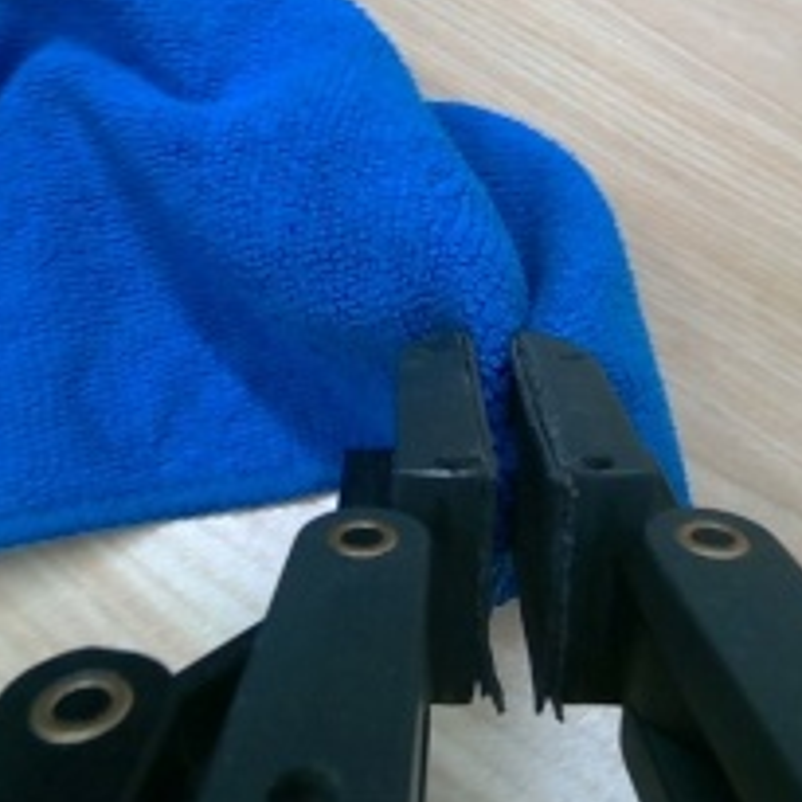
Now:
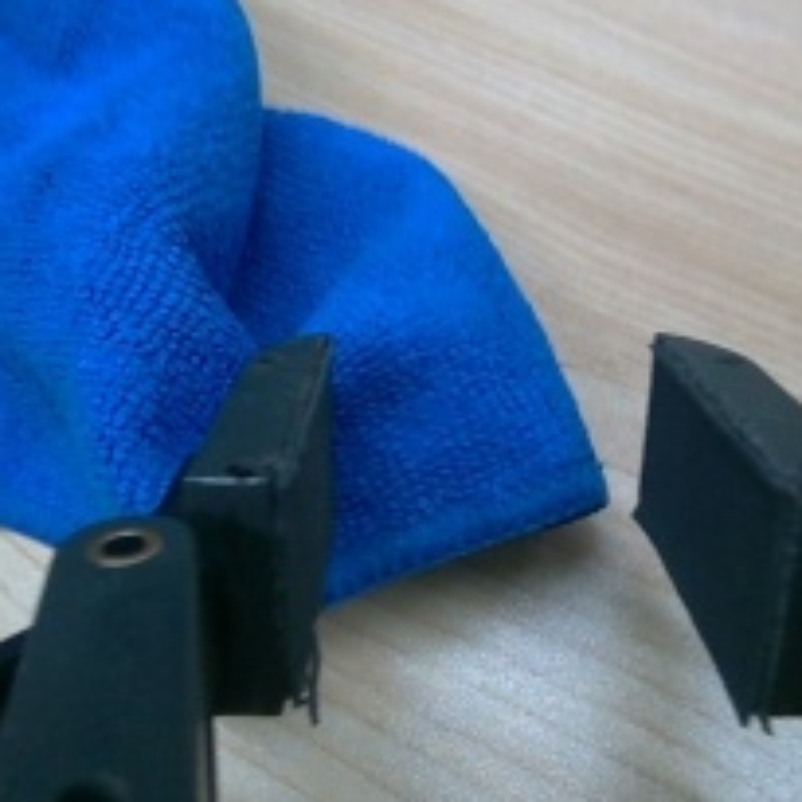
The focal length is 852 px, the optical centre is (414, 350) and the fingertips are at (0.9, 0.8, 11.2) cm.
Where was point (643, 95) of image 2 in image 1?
[651, 88]
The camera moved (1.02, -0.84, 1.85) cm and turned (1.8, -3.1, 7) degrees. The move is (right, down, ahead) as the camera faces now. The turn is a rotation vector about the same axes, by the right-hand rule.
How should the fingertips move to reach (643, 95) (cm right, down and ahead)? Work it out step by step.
Same point in image 1: (651, 88)
Lens distortion: small
Corrected for the turn = (651, 88) rotated by (-1.8, 3.1, -7) degrees = (666, 83)
Parallax in x = 666 − 643 = 23 px
Pixels from centre = 666 − 414 = 252 px
Depth = (focal length × move right − pixels from centre × move ahead) / parallax = (852 × 1.02 − 252 × 1.85) / 23 = (869.04 − 466.2) / 23 = 402.84 / 23 = 17.5 cm
Right of the camera = (x − centre x) × depth / focal length = (643 − 414) × 17.5 / 852 = 4.7 cm
Down from the camera = (y − centre y) × depth / focal length = (95 − 350) × 17.5 / 852 = -5.2 cm
From the fingertips = (right, down, depth) − fingertips = (4.7, -5.2, 17.5) − (0.9, 0.8, 11.2) = (3.8, -6.0, 6.3) cm
Between the fingers? no
